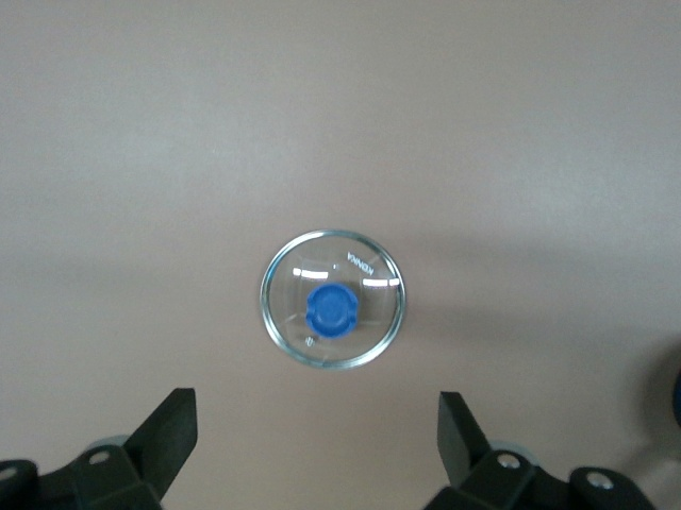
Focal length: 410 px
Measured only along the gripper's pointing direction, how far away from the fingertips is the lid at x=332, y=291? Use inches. 11.1 in
